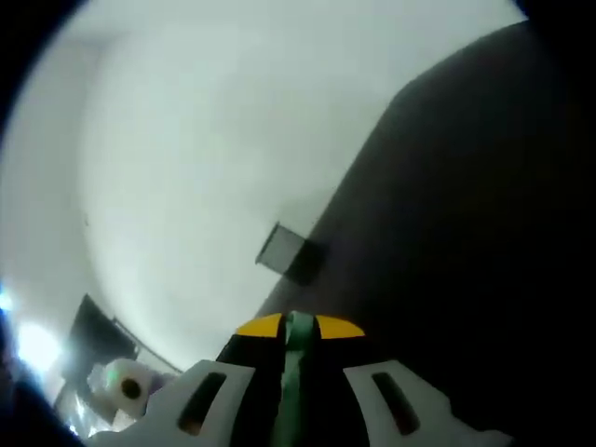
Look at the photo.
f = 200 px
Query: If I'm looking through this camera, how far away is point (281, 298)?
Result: About 0.500 m.
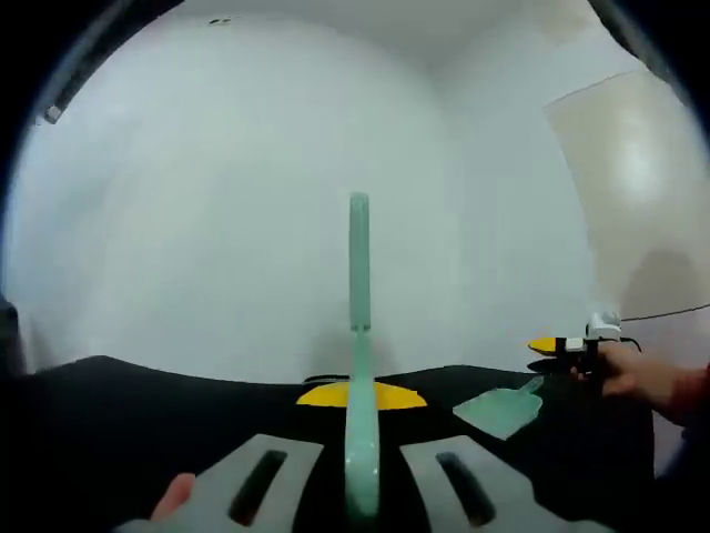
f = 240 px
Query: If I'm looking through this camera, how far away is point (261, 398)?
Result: About 0.398 m.
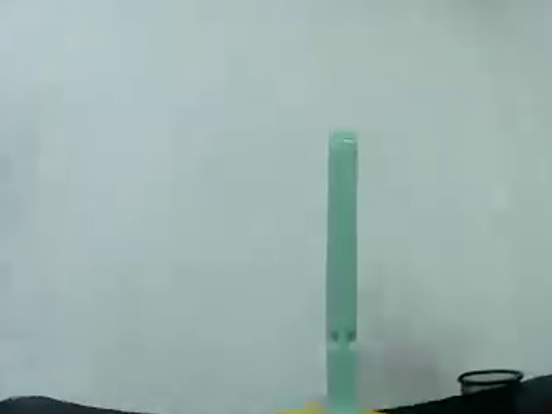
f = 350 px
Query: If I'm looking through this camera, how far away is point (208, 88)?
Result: About 0.694 m.
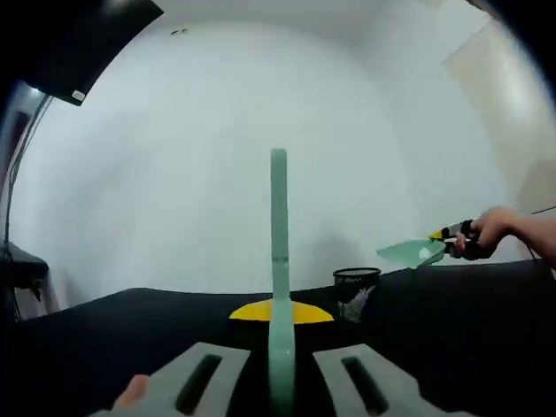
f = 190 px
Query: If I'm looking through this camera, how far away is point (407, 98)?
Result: About 0.692 m.
